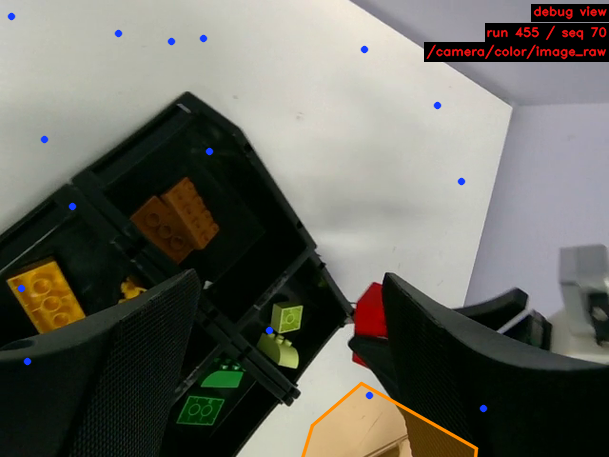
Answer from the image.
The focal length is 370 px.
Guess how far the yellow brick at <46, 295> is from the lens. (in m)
0.286 m
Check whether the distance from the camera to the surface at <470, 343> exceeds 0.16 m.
no
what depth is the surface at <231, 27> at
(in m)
0.355 m
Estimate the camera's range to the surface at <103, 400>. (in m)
0.080 m
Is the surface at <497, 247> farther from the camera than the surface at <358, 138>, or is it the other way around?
the surface at <497, 247>
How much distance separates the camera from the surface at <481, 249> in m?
0.807 m
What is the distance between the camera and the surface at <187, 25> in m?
0.330 m
